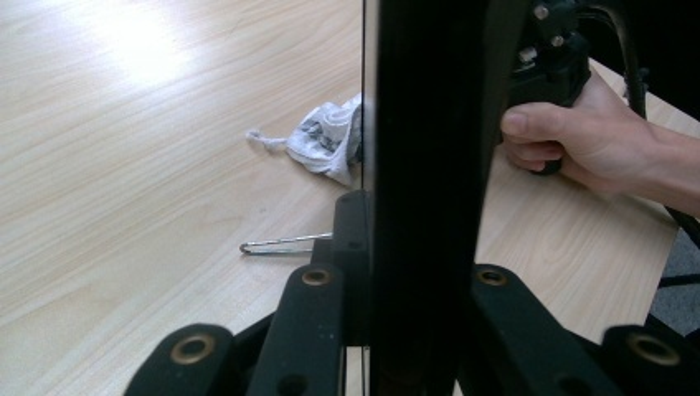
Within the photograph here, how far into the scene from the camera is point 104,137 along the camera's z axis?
0.813ft

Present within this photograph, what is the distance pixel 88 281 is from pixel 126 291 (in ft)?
0.071

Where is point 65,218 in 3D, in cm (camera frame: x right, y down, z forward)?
(-17.1, 1.2, 21.3)

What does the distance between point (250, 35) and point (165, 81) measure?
94mm

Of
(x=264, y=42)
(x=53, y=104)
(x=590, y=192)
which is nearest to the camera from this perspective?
(x=53, y=104)

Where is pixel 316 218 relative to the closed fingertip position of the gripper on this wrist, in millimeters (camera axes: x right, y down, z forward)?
(-33, 6, 129)

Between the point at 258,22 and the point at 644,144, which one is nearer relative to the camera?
the point at 644,144

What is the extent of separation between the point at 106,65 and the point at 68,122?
0.065 meters

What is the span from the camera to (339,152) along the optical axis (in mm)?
251

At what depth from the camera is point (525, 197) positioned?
0.931 feet

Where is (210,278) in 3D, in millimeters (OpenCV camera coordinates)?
(-82, 47, 209)

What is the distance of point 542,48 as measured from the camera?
0.691 ft

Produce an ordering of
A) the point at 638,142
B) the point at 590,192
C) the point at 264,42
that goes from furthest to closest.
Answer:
the point at 264,42 > the point at 590,192 > the point at 638,142

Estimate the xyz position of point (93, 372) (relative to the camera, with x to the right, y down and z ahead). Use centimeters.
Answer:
(-12.7, 8.6, 17.5)

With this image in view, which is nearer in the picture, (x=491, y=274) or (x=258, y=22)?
(x=491, y=274)

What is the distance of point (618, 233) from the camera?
0.917ft

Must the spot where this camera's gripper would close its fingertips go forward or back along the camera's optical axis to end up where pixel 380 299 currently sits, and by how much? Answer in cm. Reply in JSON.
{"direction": "back", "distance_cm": 4.9}

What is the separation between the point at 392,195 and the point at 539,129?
0.202 meters

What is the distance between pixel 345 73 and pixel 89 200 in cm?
22.4

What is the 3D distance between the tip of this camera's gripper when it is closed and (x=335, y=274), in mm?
39

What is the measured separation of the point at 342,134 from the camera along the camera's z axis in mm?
257

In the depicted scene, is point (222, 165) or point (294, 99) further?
point (294, 99)

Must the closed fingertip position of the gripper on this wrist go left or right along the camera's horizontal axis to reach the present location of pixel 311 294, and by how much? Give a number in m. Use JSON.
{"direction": "left", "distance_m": 0.017}

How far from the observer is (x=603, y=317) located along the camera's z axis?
0.238 meters

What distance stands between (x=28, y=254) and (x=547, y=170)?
0.349 metres

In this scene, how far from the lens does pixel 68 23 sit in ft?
0.994

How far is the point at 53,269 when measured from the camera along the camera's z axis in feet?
0.645
